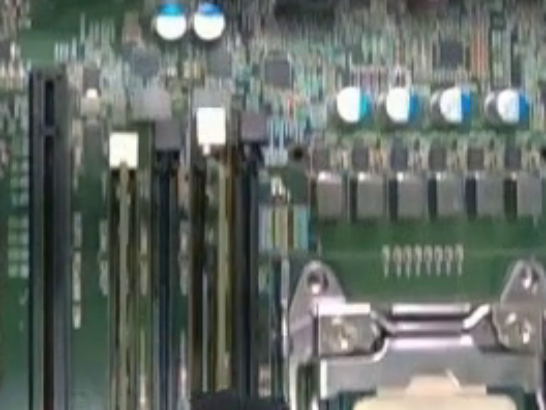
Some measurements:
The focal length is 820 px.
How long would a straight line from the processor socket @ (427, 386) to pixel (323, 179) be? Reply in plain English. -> Roughly 0.058m in a straight line.
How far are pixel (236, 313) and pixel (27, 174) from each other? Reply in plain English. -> About 0.063m, straight-line.
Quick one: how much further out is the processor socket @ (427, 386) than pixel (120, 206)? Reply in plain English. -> About 0.029m further away.
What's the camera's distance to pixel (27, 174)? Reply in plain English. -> Close to 0.201m.
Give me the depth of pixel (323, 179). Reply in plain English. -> Approximately 0.210m.
